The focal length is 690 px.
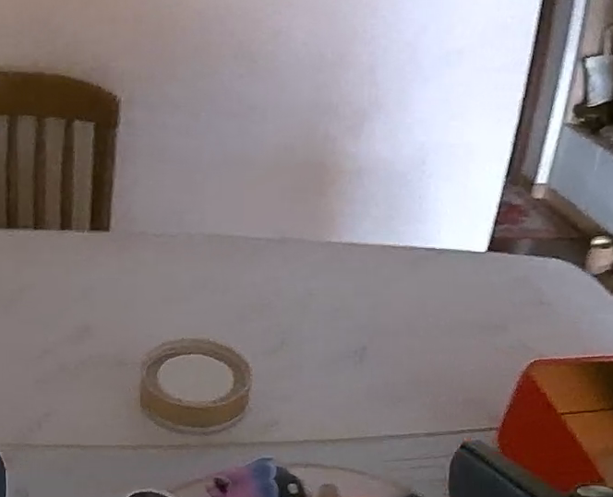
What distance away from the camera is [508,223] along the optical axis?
287.2 cm

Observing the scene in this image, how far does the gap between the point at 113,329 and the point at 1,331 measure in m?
0.089

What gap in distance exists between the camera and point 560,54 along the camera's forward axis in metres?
2.962

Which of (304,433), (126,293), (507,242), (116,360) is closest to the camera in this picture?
(304,433)

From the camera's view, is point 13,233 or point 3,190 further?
point 3,190

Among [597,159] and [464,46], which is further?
[597,159]

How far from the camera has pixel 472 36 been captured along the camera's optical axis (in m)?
1.326

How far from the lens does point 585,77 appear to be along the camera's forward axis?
293.8cm

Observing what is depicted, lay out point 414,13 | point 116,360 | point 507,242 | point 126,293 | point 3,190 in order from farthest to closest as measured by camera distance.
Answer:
point 507,242 → point 414,13 → point 3,190 → point 126,293 → point 116,360

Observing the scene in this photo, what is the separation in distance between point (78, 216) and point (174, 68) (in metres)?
0.322

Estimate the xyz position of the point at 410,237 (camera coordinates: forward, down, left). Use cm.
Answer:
(150.1, -2.5, -22.7)

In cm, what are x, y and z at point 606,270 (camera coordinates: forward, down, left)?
(259.6, 7.6, -121.1)

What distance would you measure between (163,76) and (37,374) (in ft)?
2.845

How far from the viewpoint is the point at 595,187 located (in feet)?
9.382

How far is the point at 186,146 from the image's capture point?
1.288 m

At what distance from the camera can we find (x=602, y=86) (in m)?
2.931

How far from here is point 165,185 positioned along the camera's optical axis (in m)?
1.312

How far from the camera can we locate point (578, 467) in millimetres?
372

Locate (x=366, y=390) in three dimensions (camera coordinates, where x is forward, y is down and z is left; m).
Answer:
(0.502, 0.104, -0.045)

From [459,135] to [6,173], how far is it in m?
0.905

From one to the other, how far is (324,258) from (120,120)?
70.4 cm

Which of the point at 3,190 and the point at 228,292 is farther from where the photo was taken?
the point at 3,190

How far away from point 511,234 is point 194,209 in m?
1.785
